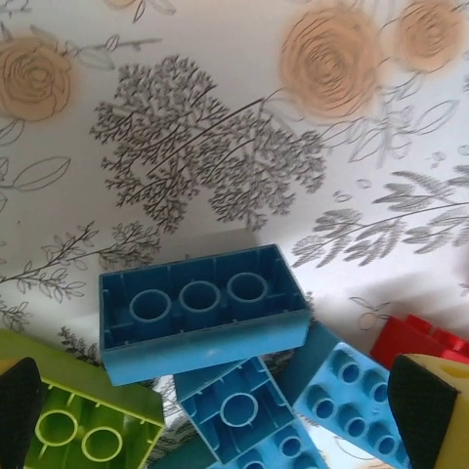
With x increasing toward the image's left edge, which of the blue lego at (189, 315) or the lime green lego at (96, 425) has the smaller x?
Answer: the blue lego
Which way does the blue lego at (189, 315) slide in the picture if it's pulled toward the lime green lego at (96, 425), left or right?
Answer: left
